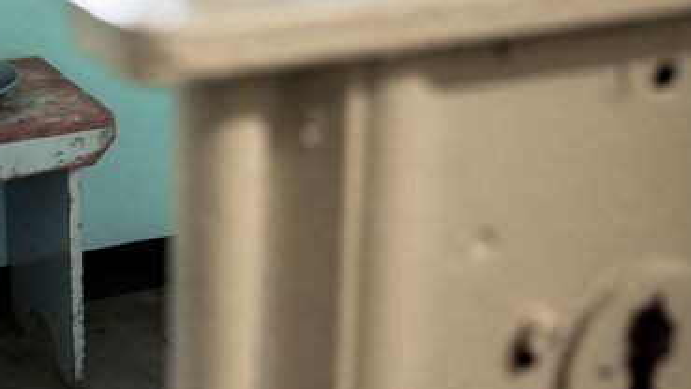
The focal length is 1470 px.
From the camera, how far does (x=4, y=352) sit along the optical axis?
281cm

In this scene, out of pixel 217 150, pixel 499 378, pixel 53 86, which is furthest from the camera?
pixel 53 86

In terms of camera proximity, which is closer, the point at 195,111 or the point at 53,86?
the point at 195,111

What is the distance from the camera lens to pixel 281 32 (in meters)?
0.42

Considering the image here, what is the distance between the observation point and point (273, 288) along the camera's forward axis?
1.59ft

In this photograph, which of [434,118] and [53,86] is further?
[53,86]

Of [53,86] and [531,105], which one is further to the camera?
[53,86]

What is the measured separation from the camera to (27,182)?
275 centimetres

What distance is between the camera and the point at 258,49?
42cm

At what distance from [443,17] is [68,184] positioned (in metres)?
2.20

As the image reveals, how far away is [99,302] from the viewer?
3.04 meters

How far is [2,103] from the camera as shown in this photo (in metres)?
2.57

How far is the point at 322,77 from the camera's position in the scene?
0.45 m

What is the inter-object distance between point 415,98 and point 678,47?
0.38ft

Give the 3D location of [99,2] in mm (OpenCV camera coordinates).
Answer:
(-71, -55, 422)

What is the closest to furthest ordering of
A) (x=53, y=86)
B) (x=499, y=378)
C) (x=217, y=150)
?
(x=217, y=150), (x=499, y=378), (x=53, y=86)

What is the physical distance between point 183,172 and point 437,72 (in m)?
0.09

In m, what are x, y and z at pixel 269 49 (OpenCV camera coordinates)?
(-0.02, -0.04, 0.42)

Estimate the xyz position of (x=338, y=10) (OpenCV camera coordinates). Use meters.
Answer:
(0.00, -0.05, 0.42)

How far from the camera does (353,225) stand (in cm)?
46

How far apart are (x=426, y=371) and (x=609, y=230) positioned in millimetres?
87

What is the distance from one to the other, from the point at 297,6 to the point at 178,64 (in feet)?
0.13

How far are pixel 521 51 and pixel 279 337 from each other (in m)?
0.12
